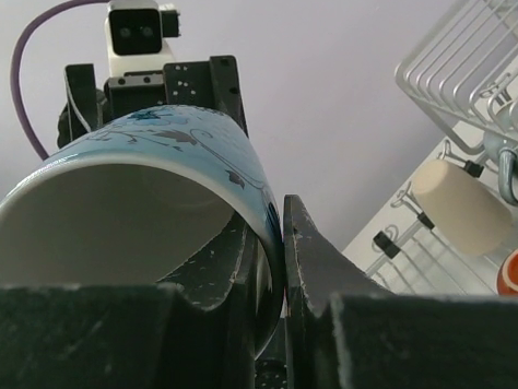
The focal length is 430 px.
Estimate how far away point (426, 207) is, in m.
0.49
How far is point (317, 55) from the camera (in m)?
0.80
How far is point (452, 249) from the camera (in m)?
0.59
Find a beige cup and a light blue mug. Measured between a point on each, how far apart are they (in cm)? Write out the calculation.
Beige cup: at (474, 221), depth ~ 47.5 cm
Light blue mug: at (117, 208), depth ~ 16.2 cm
Gap in the image plane ~ 28.3 cm
Depth gap = 47.5 - 16.2 = 31.3 cm
Straight-line distance = sqrt(gap in the image plane**2 + depth gap**2) = sqrt(28.3**2 + 31.3**2) = 42.2 cm
